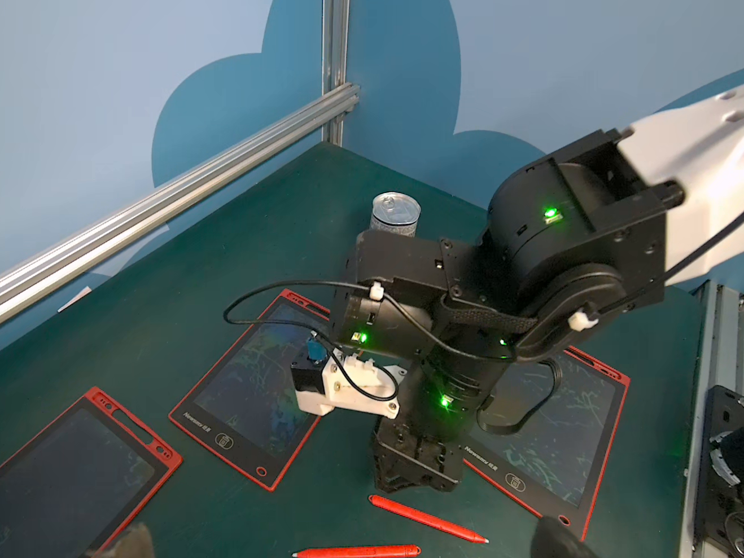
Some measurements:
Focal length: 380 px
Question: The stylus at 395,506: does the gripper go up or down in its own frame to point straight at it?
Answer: down

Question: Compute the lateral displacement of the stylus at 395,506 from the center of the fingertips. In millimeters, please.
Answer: right: 53

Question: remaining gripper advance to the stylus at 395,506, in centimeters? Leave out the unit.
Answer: 18.8

